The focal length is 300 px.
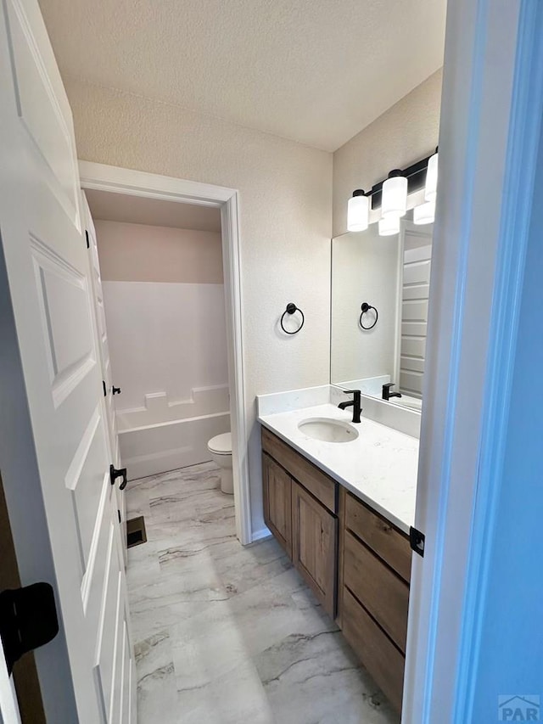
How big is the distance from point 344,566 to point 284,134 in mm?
2206

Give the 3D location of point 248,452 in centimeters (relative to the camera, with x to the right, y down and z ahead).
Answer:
(-15, 58, 189)

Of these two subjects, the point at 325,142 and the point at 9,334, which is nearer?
the point at 9,334

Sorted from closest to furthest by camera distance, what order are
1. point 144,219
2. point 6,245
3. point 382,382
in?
point 6,245 → point 382,382 → point 144,219

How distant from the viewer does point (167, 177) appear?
1.48 metres

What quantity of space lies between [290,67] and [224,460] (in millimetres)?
2353

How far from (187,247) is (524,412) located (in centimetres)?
302

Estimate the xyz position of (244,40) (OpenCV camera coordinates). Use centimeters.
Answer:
(-10, -121, 111)

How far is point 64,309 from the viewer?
0.62 m

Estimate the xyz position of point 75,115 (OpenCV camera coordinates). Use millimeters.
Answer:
(-858, -1080, 1299)

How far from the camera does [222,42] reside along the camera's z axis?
1117 millimetres

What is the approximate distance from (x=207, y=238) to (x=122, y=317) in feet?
3.80

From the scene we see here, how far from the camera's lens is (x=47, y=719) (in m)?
0.42

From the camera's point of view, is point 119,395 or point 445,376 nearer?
point 445,376

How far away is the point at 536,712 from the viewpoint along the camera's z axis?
0.63 meters

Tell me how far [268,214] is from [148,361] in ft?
6.15

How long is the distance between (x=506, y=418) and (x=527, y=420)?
0.05 metres

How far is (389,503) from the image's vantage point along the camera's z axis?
981 millimetres

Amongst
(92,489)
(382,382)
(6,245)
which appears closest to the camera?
(6,245)

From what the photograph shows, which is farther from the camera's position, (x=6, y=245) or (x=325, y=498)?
(x=325, y=498)

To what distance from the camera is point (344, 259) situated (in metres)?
1.92

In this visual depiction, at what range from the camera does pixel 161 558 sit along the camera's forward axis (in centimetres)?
184

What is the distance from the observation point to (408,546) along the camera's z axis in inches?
35.4
